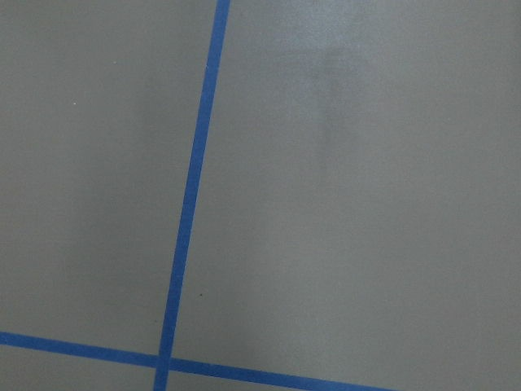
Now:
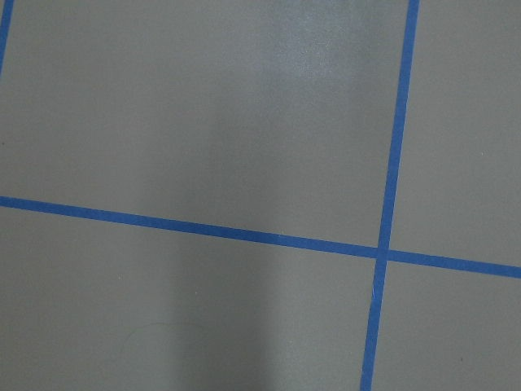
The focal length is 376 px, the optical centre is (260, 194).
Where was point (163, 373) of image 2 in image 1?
out of view
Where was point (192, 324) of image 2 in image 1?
out of view
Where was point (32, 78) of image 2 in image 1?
[233, 209]
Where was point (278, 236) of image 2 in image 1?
out of view
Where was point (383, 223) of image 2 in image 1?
out of view
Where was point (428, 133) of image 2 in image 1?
out of view
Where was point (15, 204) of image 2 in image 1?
[213, 370]
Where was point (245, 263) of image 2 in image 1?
out of view
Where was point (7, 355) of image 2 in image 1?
out of view
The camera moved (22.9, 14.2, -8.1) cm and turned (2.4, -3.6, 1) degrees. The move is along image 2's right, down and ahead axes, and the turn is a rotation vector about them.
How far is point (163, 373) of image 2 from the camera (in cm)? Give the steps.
Match in image 1: out of view, so can't triangulate
Depth: about 36.4 cm
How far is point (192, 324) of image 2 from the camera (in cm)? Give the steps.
Match in image 1: out of view, so can't triangulate
Depth: about 36.4 cm
